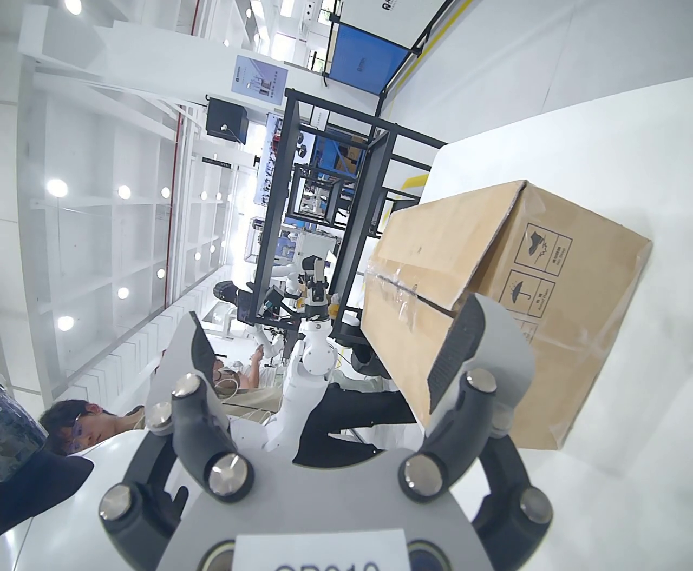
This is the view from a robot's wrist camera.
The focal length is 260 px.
1. Of the two, point [82, 479] and point [497, 424], which is closest to the camera?
Point [497, 424].
2. If you stretched a string from point [456, 345] straight to point [124, 453], how long would it be?
That's roughly 57.4 cm.
3. Need depth of point [468, 440] from the camera.
About 6.4 cm.
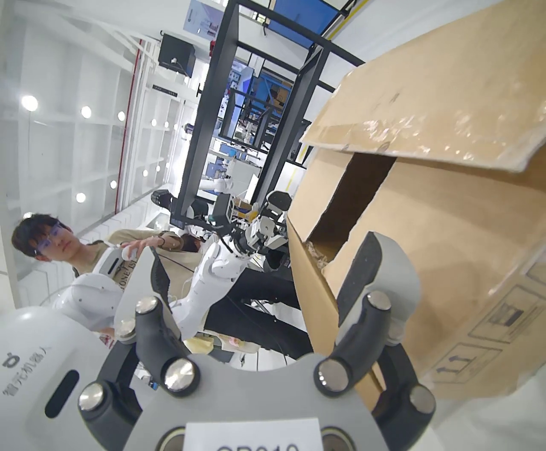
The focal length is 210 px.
4. Of the two, point [330, 165] and point [80, 112], which is closest to the camera?
Point [330, 165].
5. If you stretched a string from point [167, 422] straight to point [330, 165], how long would it be?
That's roughly 27.7 cm.
6. Need depth of point [187, 321] from the camera.
About 62.1 cm.
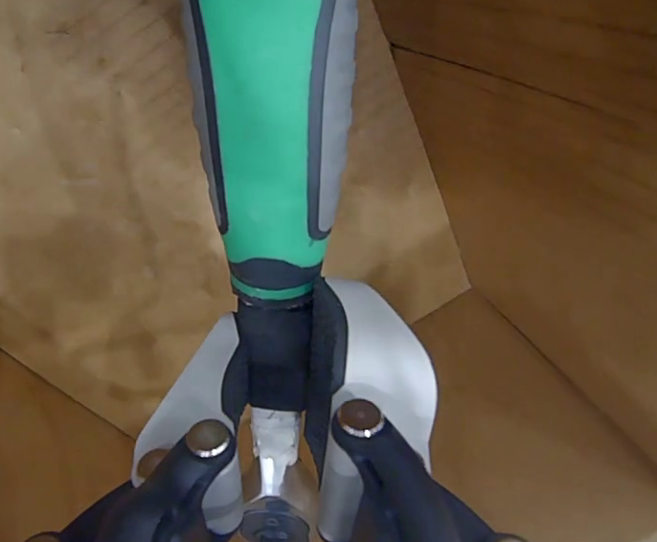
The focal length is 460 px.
7. Of the two, point [544, 366] and point [57, 29], which is closest to the camera?
Point [57, 29].
8. If you stretched a string from point [112, 116] straight to point [119, 410], how long would it be?
That's roughly 16.0 cm.
9. Need depth of point [41, 295] from the camera.
About 19.9 cm.
